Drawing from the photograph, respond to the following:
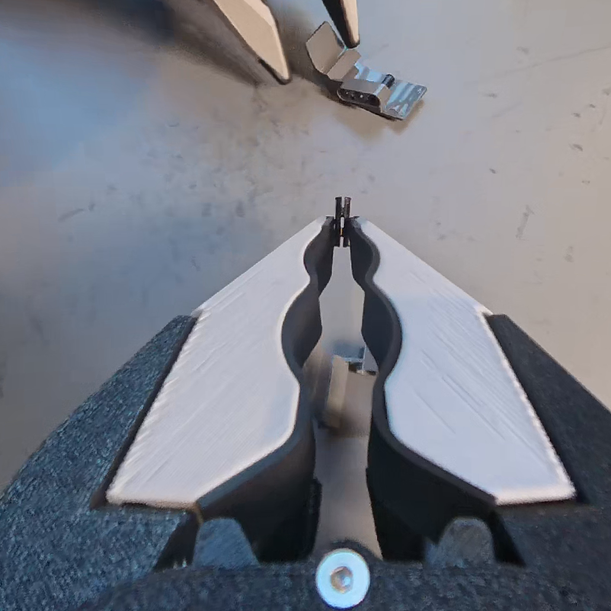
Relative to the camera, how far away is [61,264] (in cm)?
19.5

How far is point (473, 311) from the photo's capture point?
9.4 centimetres

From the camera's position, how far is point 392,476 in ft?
0.244

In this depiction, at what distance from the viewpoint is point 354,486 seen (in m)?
0.158

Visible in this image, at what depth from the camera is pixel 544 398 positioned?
0.249 ft

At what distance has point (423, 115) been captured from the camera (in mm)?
212

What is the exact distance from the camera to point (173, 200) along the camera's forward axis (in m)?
0.203

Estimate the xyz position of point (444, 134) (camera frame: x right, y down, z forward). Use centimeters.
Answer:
(6.5, -7.9, 20.8)

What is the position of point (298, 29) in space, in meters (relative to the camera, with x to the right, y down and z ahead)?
(-0.003, -0.144, 0.238)

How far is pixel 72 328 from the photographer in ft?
0.606

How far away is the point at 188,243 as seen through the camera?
195 millimetres
